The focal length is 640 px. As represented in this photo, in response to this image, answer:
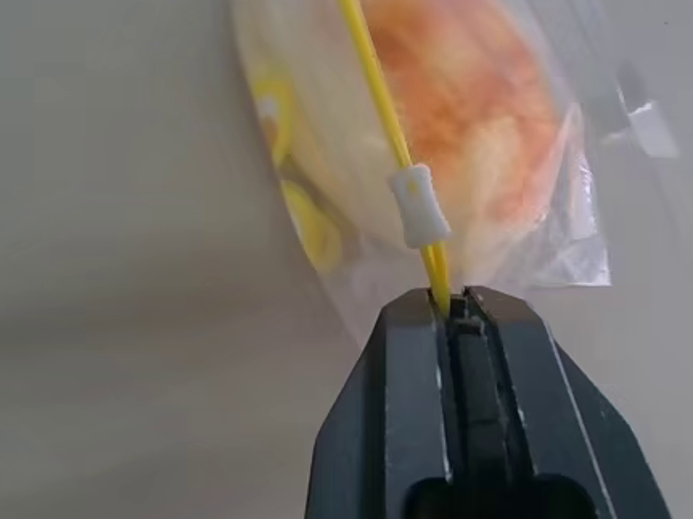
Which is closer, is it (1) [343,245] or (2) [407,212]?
(2) [407,212]

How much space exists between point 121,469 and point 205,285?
3.9 cm

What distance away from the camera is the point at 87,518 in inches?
4.14

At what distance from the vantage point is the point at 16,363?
0.109m

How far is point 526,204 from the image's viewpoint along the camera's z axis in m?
0.134

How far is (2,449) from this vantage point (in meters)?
0.103

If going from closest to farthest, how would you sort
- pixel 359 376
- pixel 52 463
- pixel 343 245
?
pixel 359 376 → pixel 52 463 → pixel 343 245

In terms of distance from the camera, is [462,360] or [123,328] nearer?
[462,360]

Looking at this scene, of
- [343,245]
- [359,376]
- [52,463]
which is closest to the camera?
[359,376]

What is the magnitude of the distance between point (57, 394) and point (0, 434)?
0.033ft

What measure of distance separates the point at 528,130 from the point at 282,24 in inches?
2.26

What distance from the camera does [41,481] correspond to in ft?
0.342

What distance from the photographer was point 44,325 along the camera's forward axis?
0.113 m

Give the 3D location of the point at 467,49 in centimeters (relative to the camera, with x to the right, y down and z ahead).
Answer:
(2.6, -4.6, 13.5)

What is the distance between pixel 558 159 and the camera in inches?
5.72

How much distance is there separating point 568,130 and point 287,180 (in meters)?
0.073

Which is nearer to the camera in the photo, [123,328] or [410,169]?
[410,169]

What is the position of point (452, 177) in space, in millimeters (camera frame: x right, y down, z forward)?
(21, -16, 125)

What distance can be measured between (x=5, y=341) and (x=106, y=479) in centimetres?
2.9

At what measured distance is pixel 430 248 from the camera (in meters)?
0.091

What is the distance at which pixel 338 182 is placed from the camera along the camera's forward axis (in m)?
0.126

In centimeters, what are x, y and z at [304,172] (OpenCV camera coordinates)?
(-0.8, -1.8, 13.2)
